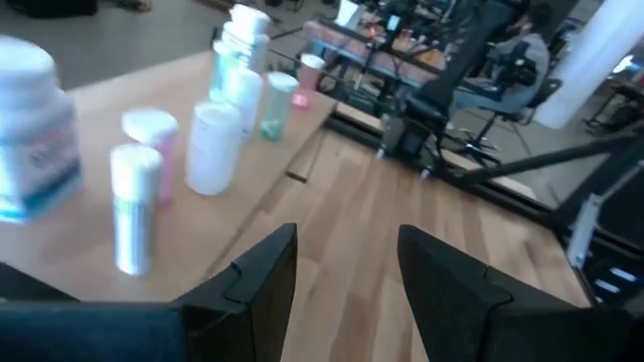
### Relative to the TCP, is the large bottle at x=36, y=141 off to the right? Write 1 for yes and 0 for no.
0

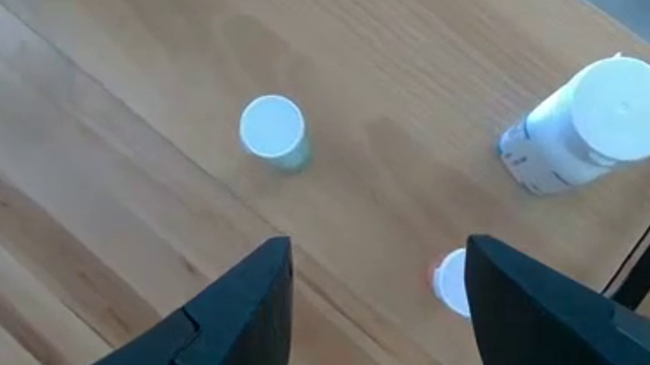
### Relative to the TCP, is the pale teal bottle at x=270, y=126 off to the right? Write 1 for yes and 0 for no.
0

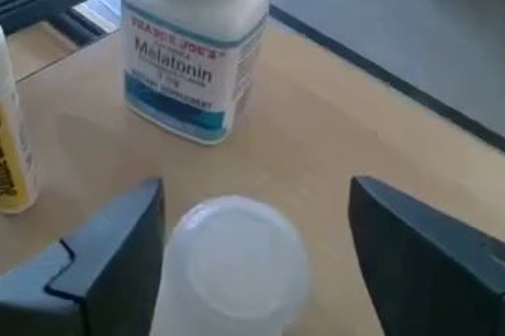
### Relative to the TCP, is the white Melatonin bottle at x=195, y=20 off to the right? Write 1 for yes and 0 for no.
0

